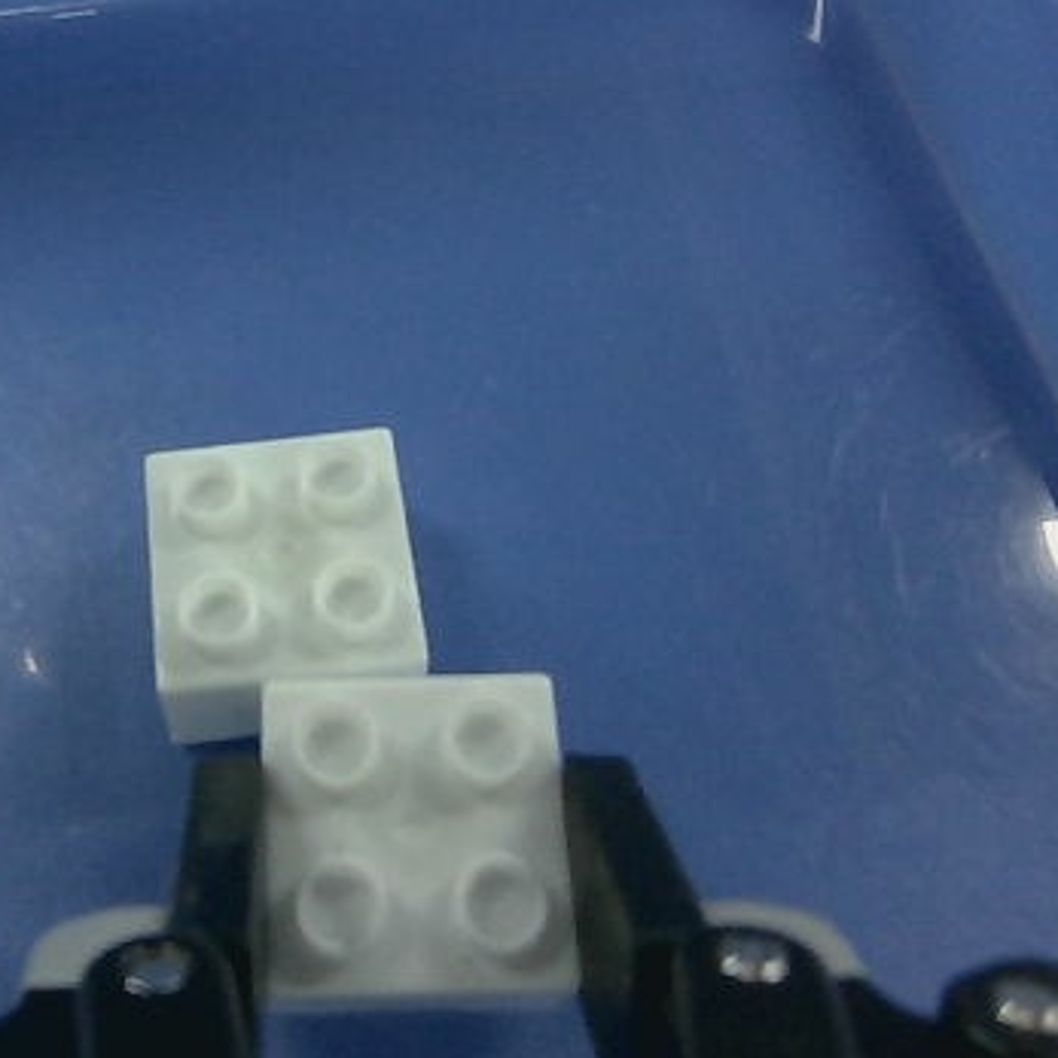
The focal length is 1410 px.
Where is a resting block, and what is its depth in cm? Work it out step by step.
Pixel: (282, 583)
Edges: (153, 600), (413, 563)
Size in the image = √((413 − 153)² + (600 − 563)²) = 263 px
Actual size ≈ 3.2 cm
Depth = focal length × actual size / size in the image = 1410 × 3.2 / 263 = 17.2 cm
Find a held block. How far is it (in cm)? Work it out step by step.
Pixel: (416, 839)
Edges: (412, 676), (419, 1003)
Size in the image = √((419 − 412)² + (1003 − 676)²) = 327 px
Actual size ≈ 3.2 cm
Depth = focal length × actual size / size in the image = 1410 × 3.2 / 327 = 13.8 cm
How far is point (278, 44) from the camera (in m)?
0.247
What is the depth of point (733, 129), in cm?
23.3
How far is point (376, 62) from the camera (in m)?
0.243
